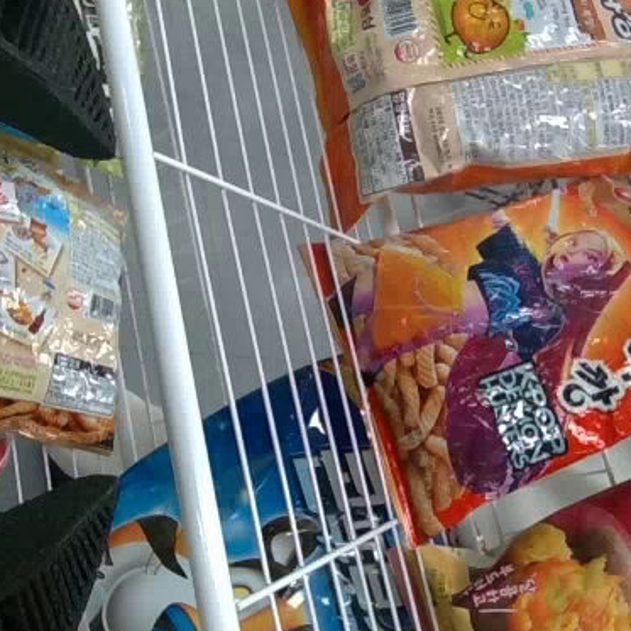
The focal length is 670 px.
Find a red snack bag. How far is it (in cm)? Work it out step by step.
Location: (542, 330)
Edge pixels: (490, 214), (576, 460)
Apparent size = √((576 − 490)² + (460 − 214)²) = 261 px
Actual size ≈ 14.2 cm
Depth = focal length × actual size / apparent size = 670 × 14.2 / 261 = 36.5 cm
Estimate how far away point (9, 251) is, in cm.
43.5
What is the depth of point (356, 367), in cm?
37.0
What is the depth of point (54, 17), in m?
0.136
